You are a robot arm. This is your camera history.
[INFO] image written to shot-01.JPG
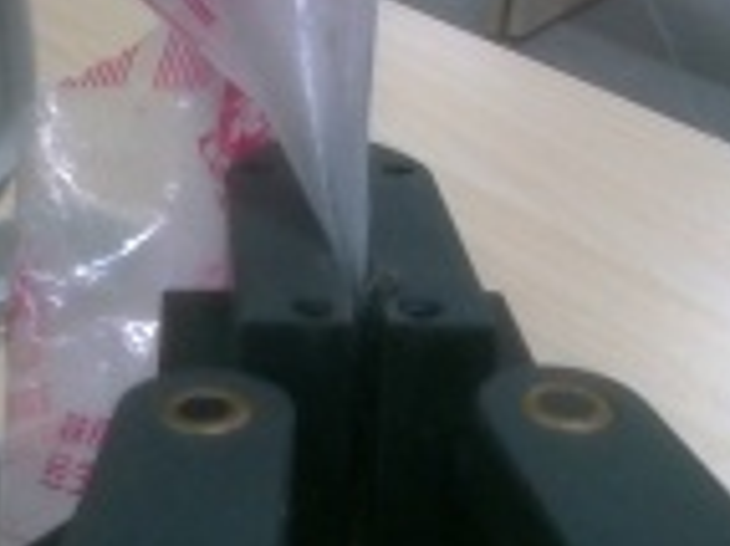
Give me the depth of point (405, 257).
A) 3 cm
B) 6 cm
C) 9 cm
C) 9 cm
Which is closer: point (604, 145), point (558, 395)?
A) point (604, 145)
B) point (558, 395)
B) point (558, 395)
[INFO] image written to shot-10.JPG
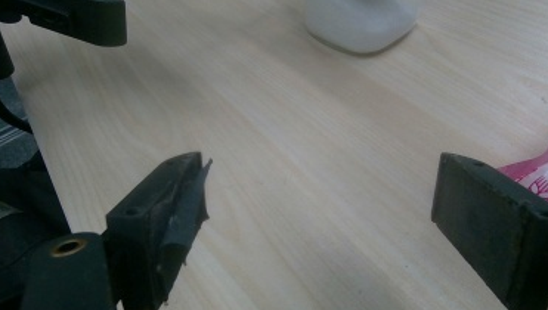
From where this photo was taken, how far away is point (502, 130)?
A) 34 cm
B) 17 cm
B) 17 cm
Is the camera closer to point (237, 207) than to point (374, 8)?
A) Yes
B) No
A) Yes
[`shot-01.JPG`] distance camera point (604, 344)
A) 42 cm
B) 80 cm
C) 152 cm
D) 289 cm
A) 42 cm
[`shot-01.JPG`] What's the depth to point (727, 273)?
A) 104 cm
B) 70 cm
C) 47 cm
C) 47 cm
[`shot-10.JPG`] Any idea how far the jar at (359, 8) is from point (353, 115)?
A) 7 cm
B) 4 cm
A) 7 cm
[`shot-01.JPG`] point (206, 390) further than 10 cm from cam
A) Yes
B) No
B) No
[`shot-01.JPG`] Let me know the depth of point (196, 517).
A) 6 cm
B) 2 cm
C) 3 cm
A) 6 cm
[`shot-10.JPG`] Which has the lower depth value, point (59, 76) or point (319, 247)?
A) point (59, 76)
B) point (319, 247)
B) point (319, 247)
